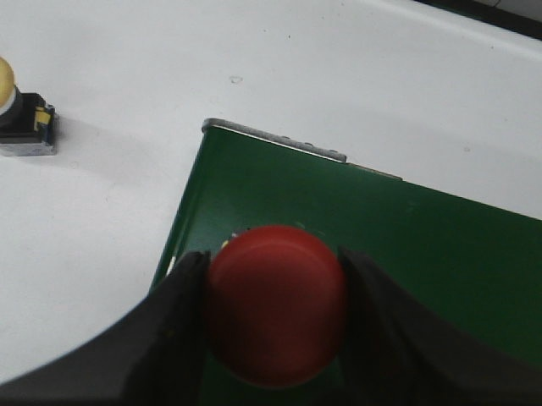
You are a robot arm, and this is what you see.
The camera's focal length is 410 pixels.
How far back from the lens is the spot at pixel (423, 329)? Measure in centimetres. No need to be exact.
8 cm, roughly.
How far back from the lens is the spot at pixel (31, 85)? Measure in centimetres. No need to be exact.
29 cm, roughly.
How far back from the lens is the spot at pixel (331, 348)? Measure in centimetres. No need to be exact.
11 cm, roughly.
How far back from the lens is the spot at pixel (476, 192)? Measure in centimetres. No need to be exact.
31 cm, roughly.
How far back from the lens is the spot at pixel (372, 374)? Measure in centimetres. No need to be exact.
9 cm, roughly.
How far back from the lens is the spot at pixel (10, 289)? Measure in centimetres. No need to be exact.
26 cm, roughly.
